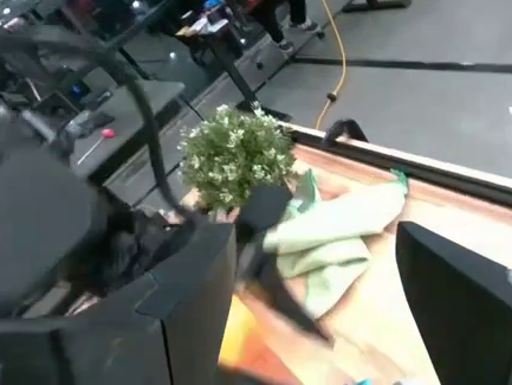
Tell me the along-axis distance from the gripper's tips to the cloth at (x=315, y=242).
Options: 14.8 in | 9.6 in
14.8 in

